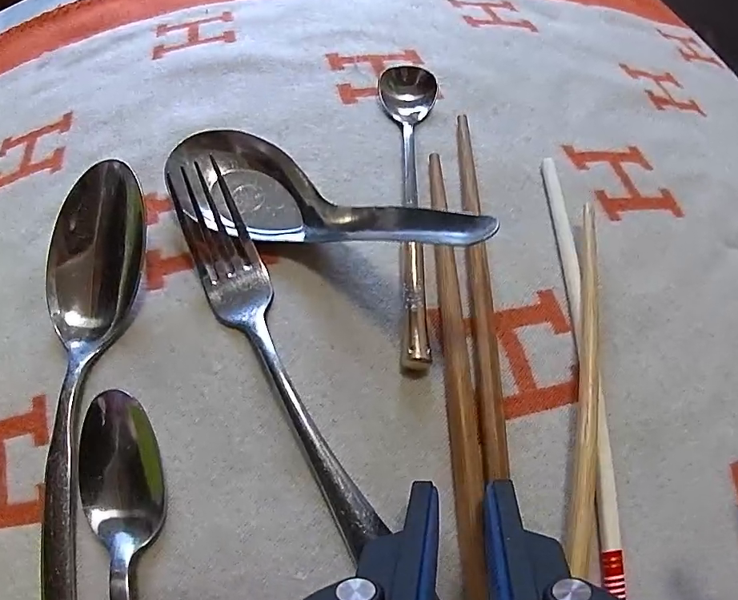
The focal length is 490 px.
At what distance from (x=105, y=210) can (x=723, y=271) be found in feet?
0.794

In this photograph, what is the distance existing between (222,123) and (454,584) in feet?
0.630

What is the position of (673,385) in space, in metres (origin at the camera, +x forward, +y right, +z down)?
(0.145, 0.105, 0.027)

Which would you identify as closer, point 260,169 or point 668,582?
point 668,582

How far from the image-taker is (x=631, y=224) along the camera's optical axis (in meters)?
0.181

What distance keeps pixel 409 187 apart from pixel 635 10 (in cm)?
30.7

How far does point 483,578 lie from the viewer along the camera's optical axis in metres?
0.111

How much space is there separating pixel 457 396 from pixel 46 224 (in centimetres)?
17.3

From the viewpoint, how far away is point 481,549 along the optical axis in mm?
115

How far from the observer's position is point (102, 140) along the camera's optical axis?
0.192 m

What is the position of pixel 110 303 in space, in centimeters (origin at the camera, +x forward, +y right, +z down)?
(14.0, -8.2, -0.2)

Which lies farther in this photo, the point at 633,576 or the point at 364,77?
the point at 364,77

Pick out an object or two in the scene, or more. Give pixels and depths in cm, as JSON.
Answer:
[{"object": "teaspoon", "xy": [409, 96], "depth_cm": 20.0}, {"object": "fork", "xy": [263, 328], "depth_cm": 14.7}, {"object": "soup spoon", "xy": [263, 192], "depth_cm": 16.5}, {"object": "small spoon", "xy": [123, 465], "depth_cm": 11.8}, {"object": "large spoon", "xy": [91, 256], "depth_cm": 14.0}]

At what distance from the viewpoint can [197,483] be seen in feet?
0.410

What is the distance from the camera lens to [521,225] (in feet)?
0.576

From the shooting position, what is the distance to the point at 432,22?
9.85 inches

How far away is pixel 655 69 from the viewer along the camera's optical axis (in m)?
0.258

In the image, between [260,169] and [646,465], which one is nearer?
[646,465]
